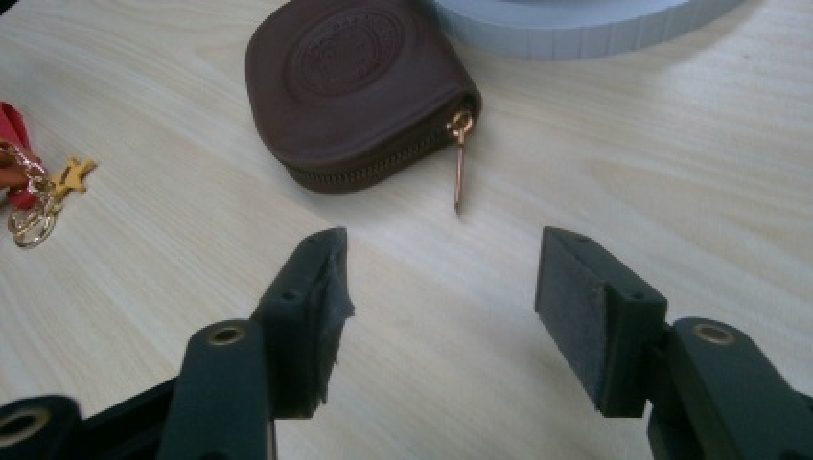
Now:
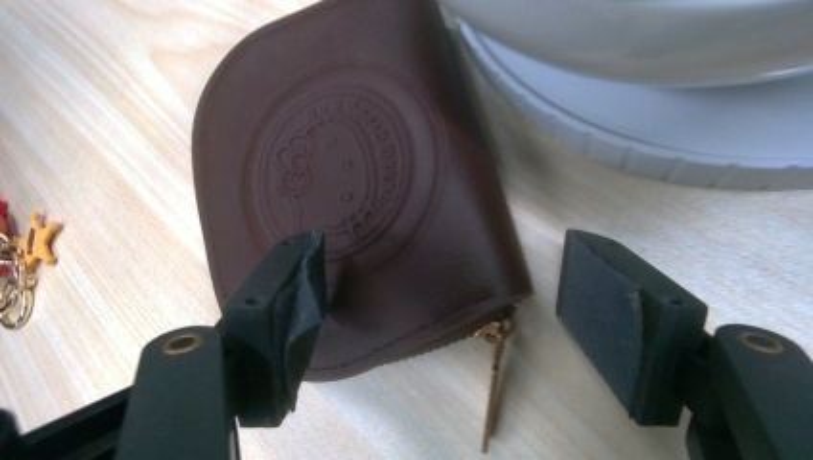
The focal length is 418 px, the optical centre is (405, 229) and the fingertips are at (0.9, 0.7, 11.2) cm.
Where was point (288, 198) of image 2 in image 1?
[318, 69]
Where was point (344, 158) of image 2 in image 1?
[358, 43]
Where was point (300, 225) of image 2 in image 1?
[327, 81]
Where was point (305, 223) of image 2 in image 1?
[331, 79]
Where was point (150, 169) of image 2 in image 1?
[188, 114]
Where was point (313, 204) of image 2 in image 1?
[336, 68]
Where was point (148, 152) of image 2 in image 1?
[187, 105]
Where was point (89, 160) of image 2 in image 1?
[130, 118]
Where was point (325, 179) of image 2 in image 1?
[345, 55]
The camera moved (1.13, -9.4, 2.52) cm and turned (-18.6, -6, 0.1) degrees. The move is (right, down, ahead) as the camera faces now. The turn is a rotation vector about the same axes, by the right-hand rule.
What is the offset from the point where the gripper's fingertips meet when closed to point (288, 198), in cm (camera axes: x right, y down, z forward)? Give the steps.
In image 1: (318, 69)
Lens distortion: small
Without the rotation = (318, 69) rotated by (18.6, 6, -0.1) degrees = (350, -111)
Shift in y = -111 − 198 = -309 px
Pixels from centre = -111 − 229 = -340 px
Depth = (focal length × move down − pixels from centre × move ahead) ÷ shift = (418 × (-9.4) − (-340) × 2.52) ÷ (-309) = (-3929.2 − (-856.8)) ÷ (-309) = -3072.4 ÷ (-309) = 9.9 cm
Right of the camera = (x − centre x) × depth ÷ focal length = (288 − 405) × 9.9 ÷ 418 = -2.8 cm
Down from the camera = (y − centre y) × depth ÷ focal length = (198 − 229) × 9.9 ÷ 418 = -0.7 cm
Offset = (right, down, depth) − fingertips = (-2.8, -0.7, 9.9) − (0.9, 0.7, 11.2) = (-3.7, -1.4, -1.3) cm
Between the fingers? maybe
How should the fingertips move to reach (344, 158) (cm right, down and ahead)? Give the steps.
In image 1: (358, 43)
Lens distortion: small
Without the rotation = (358, 43) rotated by (18.6, 6, -0.1) degrees = (396, -153)
Shift in y = -153 − 158 = -311 px
Pixels from centre = -153 − 229 = -382 px
Depth = (focal length × move down − pixels from centre × move ahead) ÷ shift = (418 × (-9.4) − (-382) × 2.52) ÷ (-311) = (-3929.2 − (-962.64)) ÷ (-311) = -2966.56 ÷ (-311) = 9.5 cm
Right of the camera = (x − centre x) × depth ÷ focal length = (344 − 405) × 9.5 ÷ 418 = -1.4 cm
Down from the camera = (y − centre y) × depth ÷ focal length = (158 − 229) × 9.5 ÷ 418 = -1.6 cm
Offset = (right, down, depth) − fingertips = (-1.4, -1.6, 9.5) − (0.9, 0.7, 11.2) = (-2.3, -2.3, -1.7) cm
Between the fingers? no
